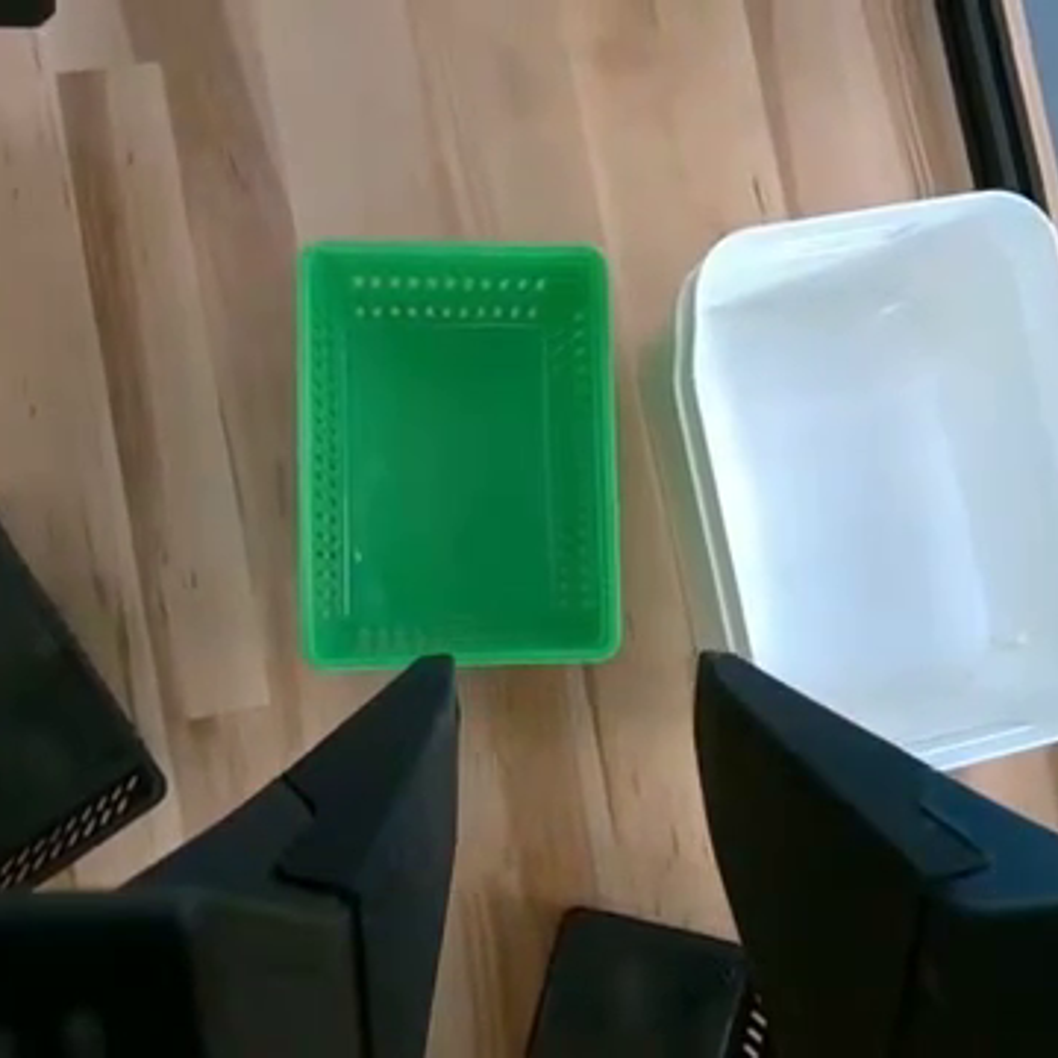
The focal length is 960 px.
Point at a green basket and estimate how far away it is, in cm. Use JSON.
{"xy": [459, 448], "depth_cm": 40.8}
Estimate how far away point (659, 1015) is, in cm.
40.3
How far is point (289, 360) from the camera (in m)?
0.41
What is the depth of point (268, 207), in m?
0.41
